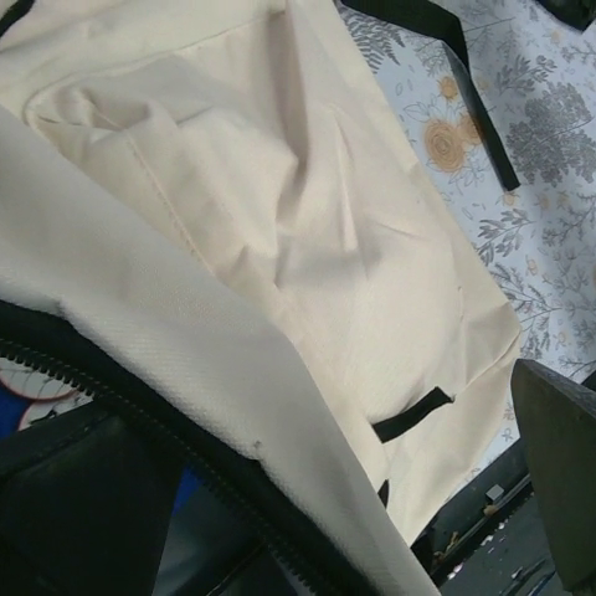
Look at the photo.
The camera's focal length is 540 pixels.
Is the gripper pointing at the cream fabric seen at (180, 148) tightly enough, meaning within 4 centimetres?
no
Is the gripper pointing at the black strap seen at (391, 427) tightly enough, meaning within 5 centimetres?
no
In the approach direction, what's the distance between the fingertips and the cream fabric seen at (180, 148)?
~10.5 centimetres
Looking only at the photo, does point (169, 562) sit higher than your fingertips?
no
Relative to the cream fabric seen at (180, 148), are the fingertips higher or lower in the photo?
lower
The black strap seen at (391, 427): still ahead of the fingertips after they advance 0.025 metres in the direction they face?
yes
